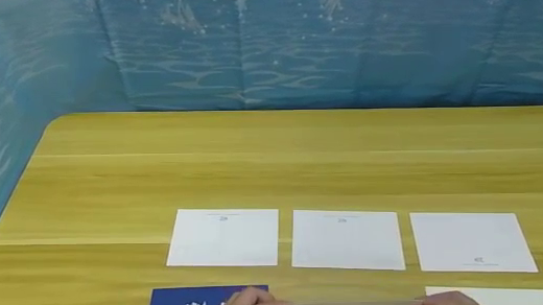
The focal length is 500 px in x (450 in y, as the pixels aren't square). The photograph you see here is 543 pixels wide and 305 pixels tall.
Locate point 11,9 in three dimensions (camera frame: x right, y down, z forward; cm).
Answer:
(-36.0, -21.9, 66.7)

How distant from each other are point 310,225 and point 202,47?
0.339 metres

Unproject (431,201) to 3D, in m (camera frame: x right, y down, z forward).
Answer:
(0.231, 0.077, 0.729)

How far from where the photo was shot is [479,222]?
0.695 m

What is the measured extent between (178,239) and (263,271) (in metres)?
0.127

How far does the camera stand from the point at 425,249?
0.667m

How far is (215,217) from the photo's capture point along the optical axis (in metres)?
0.713

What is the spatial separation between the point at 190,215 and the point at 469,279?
1.227ft

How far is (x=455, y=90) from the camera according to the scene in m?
0.858

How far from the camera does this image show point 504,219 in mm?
696

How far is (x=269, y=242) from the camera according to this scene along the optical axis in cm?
67.9

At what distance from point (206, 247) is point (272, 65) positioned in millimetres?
328

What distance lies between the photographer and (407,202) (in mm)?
724

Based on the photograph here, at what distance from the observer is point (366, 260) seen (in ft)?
2.170

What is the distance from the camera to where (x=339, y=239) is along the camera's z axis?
685mm

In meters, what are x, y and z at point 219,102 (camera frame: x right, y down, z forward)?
(-0.091, -0.097, 0.858)

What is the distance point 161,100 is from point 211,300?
38.7 cm
